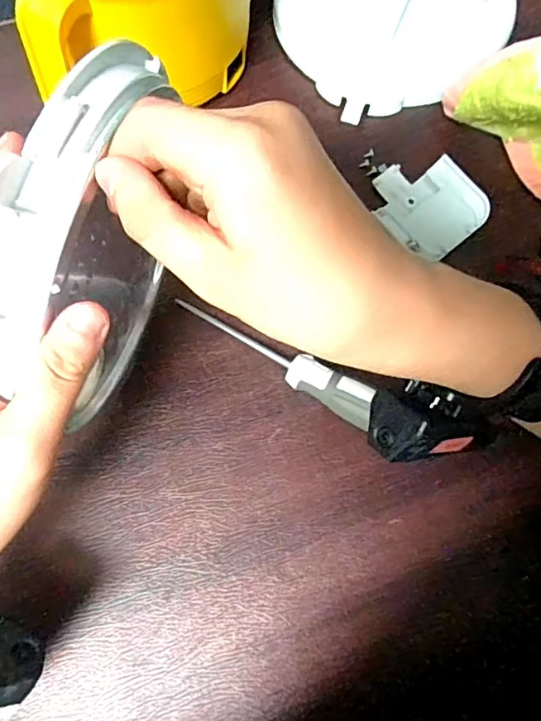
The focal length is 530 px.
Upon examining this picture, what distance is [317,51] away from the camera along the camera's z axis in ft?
1.459

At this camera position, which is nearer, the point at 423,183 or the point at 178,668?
the point at 178,668

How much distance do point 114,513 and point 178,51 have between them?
1.111 feet

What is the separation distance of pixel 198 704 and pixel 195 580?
6.5 cm

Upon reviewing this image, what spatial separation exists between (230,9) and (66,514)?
381mm

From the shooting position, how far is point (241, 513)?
338 millimetres

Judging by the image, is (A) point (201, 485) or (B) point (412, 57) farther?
(B) point (412, 57)

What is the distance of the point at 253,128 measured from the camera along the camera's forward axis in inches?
6.13

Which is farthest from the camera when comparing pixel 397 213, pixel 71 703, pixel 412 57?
pixel 412 57

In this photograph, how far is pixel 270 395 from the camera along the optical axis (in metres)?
0.363

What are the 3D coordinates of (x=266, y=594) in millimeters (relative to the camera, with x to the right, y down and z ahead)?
(-3, 141, 324)

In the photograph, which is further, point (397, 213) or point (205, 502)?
point (397, 213)

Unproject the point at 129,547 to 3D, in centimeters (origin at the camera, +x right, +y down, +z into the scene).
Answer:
(-8.8, 11.7, 32.8)

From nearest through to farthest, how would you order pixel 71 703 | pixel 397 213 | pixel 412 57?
1. pixel 71 703
2. pixel 397 213
3. pixel 412 57

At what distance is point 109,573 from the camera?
0.323 m

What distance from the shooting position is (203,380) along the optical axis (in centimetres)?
36.3

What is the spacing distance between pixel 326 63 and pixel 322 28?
0.098ft

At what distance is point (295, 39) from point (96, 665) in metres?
0.491

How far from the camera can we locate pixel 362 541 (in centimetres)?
33.6

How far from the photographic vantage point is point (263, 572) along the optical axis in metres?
0.327

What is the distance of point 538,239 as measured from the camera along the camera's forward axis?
40.2 cm

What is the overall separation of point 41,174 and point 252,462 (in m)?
0.230

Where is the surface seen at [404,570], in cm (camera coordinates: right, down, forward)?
(8.1, 12.7, 33.0)
